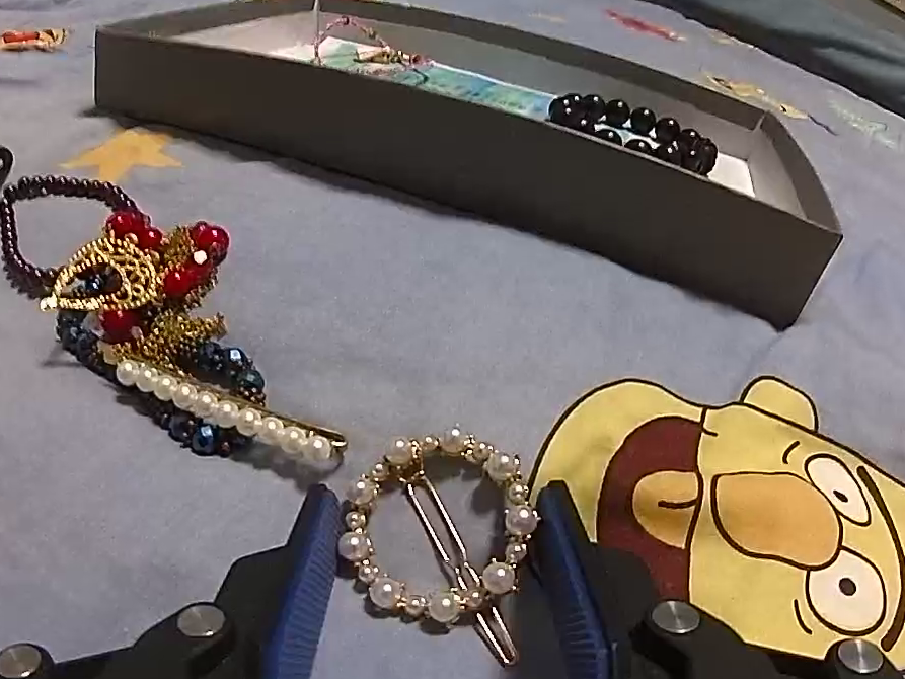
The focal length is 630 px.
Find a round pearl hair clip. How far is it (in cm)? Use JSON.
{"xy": [470, 599], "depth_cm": 10.8}
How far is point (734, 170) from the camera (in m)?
0.29
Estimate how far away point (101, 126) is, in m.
0.22
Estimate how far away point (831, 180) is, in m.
0.34
